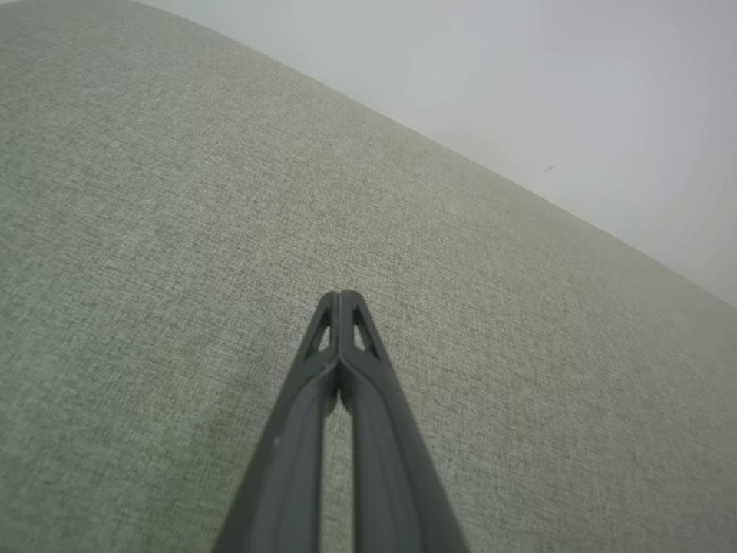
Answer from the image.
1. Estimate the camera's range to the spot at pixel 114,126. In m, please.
0.179 m
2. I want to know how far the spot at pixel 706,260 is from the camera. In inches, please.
24.2 in
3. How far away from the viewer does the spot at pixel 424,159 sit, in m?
0.310 m
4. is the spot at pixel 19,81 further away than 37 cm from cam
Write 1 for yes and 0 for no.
0
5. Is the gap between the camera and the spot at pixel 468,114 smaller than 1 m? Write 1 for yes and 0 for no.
1
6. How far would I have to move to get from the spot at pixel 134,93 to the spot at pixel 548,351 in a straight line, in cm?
27.8 cm
